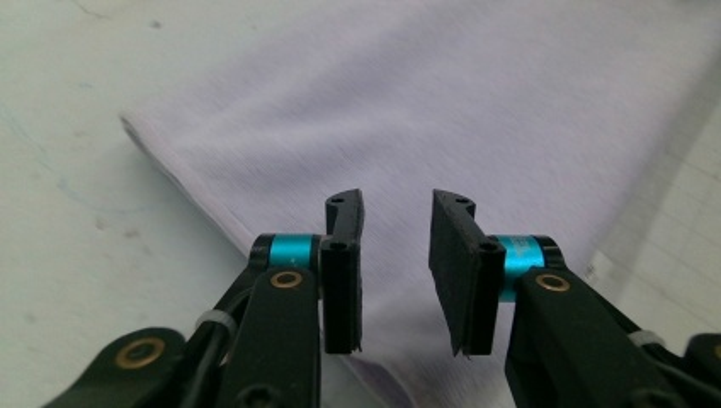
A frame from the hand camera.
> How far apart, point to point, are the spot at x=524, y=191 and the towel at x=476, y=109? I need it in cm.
5.1cm.
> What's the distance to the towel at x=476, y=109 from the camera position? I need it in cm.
19.2cm.
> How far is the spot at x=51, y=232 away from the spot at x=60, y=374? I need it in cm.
5.8cm.
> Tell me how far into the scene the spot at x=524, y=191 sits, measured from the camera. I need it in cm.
16.8cm.
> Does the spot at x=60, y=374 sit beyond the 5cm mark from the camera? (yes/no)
Yes.
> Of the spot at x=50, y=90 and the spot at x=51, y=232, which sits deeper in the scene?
The spot at x=50, y=90.
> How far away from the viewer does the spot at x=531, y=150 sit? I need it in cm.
18.1cm.
